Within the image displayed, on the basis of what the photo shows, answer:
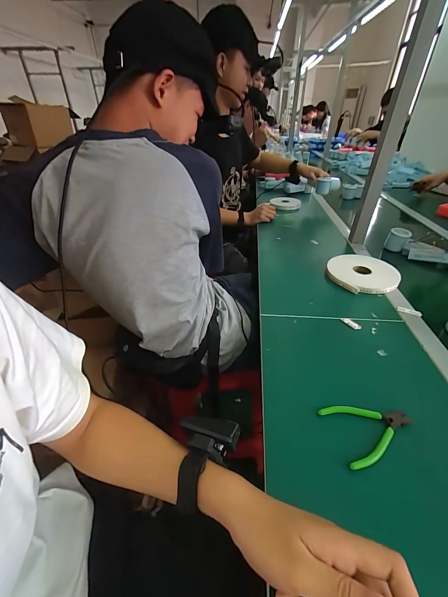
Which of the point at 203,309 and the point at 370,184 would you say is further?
the point at 370,184

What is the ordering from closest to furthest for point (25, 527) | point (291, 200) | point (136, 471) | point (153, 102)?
point (25, 527) → point (136, 471) → point (153, 102) → point (291, 200)

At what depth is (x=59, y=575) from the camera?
29.2 centimetres

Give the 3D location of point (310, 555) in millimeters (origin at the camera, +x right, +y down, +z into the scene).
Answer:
(69, 205, 205)

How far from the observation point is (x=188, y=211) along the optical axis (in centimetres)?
42.7

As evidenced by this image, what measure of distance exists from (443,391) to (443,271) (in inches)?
19.24

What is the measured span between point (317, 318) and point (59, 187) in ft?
1.78

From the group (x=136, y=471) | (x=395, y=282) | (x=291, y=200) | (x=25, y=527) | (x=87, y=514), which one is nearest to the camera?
(x=25, y=527)

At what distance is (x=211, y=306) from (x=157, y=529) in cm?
36.6

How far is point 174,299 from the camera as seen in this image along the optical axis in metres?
0.47

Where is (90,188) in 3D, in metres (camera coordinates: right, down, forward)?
(-0.220, -0.181, 0.424)

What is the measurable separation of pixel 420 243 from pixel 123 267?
2.751 ft

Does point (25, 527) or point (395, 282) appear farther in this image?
point (395, 282)

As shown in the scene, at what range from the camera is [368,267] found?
0.69 metres

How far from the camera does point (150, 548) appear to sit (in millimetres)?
332

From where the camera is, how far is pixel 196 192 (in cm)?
42.4

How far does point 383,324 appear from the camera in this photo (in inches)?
20.93

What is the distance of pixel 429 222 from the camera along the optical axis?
43.09 inches

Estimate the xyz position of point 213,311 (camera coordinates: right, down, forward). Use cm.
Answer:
(-2.3, 2.8, 56.1)

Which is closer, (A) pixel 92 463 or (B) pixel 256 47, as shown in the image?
(A) pixel 92 463

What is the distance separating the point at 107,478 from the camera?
0.33 m

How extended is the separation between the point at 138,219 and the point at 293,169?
39.44 inches

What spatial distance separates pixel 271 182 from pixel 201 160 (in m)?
1.20
